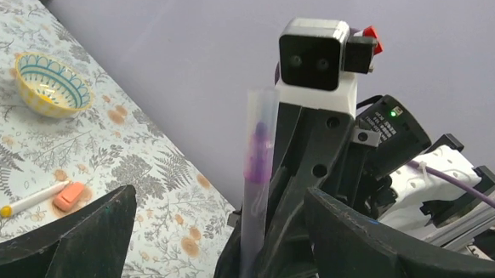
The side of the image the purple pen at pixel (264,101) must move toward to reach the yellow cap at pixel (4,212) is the left.
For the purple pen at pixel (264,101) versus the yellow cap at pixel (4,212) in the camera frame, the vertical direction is up.
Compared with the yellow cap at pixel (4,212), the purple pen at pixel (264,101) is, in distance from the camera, closer.
